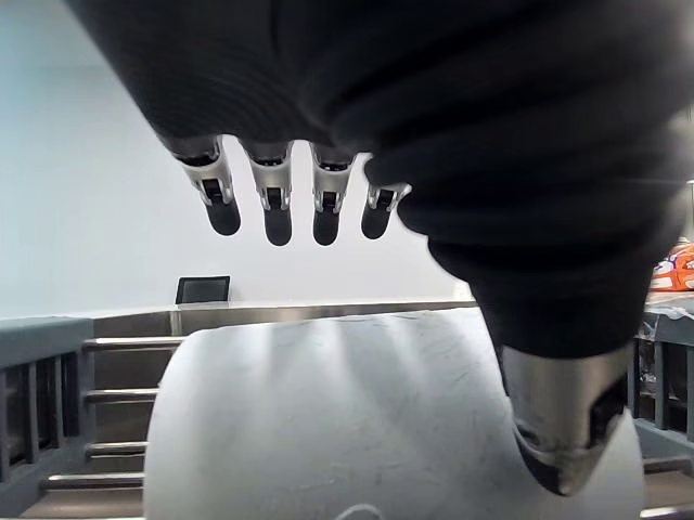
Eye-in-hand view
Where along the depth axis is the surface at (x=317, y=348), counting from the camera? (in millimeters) about 97 millimeters
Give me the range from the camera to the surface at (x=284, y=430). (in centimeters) about 8 centimeters
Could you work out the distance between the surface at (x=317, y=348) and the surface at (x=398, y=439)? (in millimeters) about 33 millimeters
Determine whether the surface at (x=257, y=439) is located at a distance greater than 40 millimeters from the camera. yes
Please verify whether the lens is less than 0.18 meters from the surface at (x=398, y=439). yes
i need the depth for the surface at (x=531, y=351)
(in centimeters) about 6 centimeters
